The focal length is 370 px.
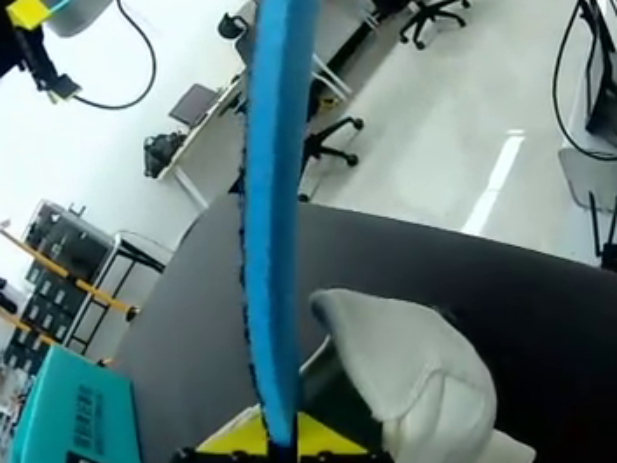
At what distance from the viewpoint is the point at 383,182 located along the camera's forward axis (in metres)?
1.839

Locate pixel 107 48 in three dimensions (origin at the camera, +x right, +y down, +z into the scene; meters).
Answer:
(-1.628, -1.632, 2.512)

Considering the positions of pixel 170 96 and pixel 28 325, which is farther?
pixel 170 96

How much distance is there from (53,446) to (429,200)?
1508 millimetres

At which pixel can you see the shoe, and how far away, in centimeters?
[416,400], 10.0 centimeters

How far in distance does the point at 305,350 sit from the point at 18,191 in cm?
315.7

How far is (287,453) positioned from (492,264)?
185 mm

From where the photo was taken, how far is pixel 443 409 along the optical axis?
0.327ft

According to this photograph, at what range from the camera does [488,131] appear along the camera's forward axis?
4.813ft

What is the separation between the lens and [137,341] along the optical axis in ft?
2.135

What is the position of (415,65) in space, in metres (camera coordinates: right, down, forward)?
(0.775, -1.213, 2.399)

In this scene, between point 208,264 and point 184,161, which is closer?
point 208,264

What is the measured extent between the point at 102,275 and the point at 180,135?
1257 mm

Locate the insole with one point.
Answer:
[280, 138]

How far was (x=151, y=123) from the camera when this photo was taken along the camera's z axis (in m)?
2.801

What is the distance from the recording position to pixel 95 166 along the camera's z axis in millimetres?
2638

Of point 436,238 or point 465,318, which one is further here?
point 436,238

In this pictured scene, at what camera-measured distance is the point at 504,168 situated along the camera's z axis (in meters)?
1.277

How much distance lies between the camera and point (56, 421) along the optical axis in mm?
322
